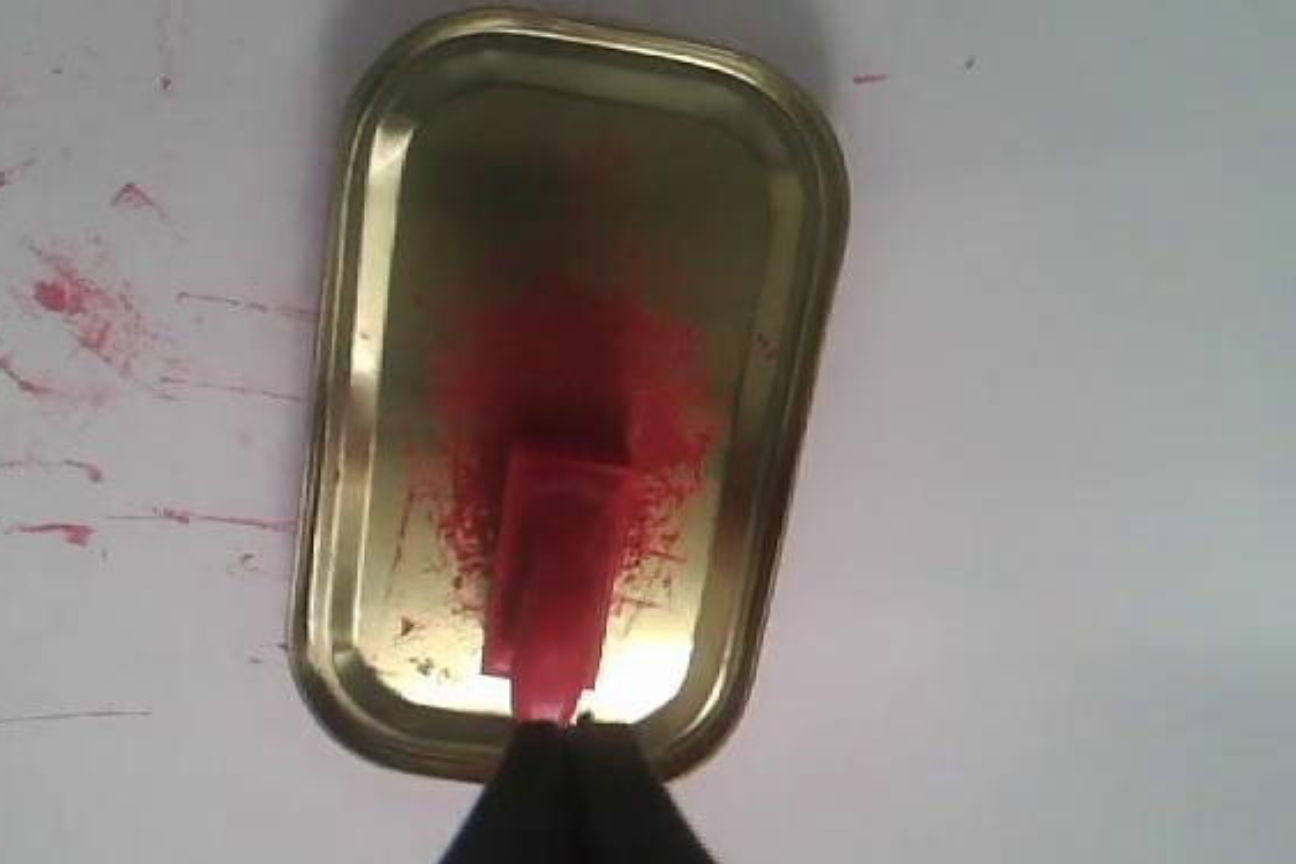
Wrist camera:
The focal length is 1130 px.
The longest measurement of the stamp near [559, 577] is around five centimetres.
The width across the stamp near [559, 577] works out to two centimetres.
